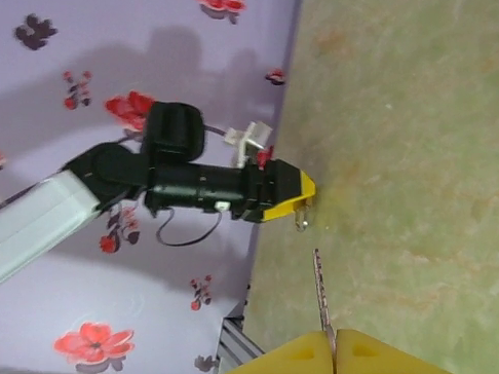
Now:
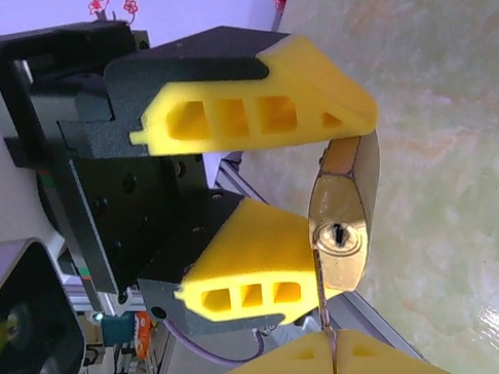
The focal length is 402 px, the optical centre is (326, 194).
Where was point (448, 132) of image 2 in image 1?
[431, 287]
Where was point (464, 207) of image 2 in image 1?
[460, 358]
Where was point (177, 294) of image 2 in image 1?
out of view
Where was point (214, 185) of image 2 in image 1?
[218, 346]
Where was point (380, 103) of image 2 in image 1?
[367, 262]
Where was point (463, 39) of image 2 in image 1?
[427, 207]
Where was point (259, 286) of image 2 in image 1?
out of view
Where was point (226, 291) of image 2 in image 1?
out of view
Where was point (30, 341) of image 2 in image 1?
out of view
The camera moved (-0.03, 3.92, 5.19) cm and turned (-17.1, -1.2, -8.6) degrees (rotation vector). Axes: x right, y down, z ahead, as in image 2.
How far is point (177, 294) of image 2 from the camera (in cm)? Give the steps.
Same point in image 1: out of view, so can't triangulate
Depth ≈ 13.2 cm
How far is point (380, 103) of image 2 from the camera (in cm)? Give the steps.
Same point in image 1: (367, 262)
Lens distortion: small
Without the rotation = (367, 262) rotated by (17.1, 1.2, 8.6) degrees = (374, 148)
Shift in y = 148 − 103 = 45 px
Pixels from centre = 148 − 194 = -46 px
Depth = (focal length × move down − pixels from centre × move ahead) / shift = (402 × 3.92 − (-46) × 5.19) / 45 = (1575.84 − (-238.74)) / 45 = 1814.58 / 45 = 40.3 cm
